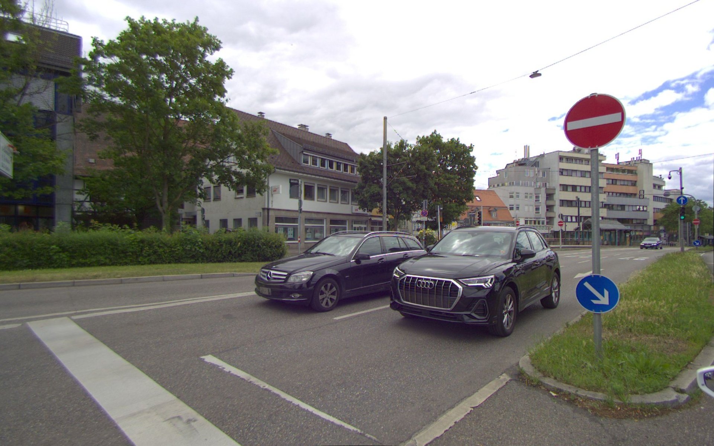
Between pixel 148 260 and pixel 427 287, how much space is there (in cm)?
1273

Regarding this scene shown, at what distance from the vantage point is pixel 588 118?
4.15 metres

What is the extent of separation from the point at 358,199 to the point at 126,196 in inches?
728

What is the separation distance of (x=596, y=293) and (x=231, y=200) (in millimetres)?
31141

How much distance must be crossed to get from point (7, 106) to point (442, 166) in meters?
31.7

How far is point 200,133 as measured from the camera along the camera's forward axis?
24.4 metres

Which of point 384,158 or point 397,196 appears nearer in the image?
point 384,158

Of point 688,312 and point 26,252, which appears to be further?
point 26,252

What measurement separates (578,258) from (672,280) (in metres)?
11.6

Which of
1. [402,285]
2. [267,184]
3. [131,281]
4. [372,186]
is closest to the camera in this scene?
[402,285]

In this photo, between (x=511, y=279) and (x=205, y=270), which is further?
(x=205, y=270)

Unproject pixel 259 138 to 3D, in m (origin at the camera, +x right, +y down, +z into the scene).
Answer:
(-6.28, -5.20, 22.81)

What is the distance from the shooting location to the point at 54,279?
882 cm

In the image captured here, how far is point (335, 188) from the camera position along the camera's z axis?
118 feet

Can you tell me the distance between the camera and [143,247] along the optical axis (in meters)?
14.8

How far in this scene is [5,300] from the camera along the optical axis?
6.79 meters

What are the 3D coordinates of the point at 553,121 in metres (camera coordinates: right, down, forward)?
(2.30, -1.18, 4.33)

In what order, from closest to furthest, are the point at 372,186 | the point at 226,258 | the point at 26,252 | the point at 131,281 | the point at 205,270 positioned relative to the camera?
the point at 131,281
the point at 205,270
the point at 26,252
the point at 226,258
the point at 372,186

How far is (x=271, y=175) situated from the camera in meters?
29.7

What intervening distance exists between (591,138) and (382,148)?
88.1 feet

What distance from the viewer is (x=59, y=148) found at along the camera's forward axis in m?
18.5

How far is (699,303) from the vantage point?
6.81 metres

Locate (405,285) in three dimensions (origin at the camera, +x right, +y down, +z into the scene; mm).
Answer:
(695, 879, 5572)
